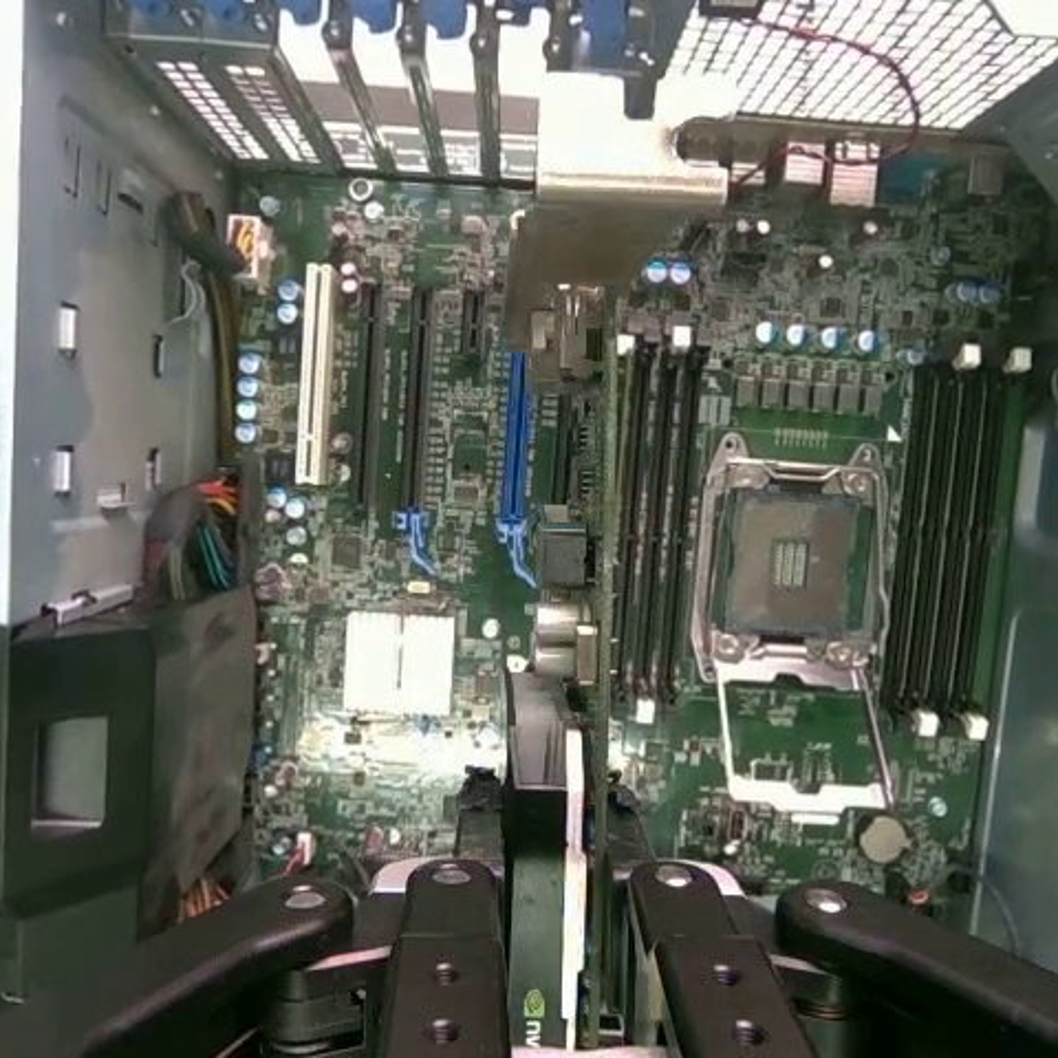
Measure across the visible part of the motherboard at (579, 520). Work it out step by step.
Actual size ≈ 30.4 cm
Edges: (267, 516), (1008, 526)
Size in pixels = √((1008 - 267)² + (526 - 516)²) = 741 px
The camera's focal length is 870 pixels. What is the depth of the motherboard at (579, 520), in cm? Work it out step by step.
Distance from the camera = focal length · actual size / size in pixels = 870 · 30.4 / 741 = 35.7 cm
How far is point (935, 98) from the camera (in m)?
0.283
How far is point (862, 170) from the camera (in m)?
0.316
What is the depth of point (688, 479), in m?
0.354
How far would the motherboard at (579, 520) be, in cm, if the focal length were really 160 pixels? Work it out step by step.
Distance from the camera = focal length · actual size / size in pixels = 160 · 30.4 / 741 = 6.6 cm
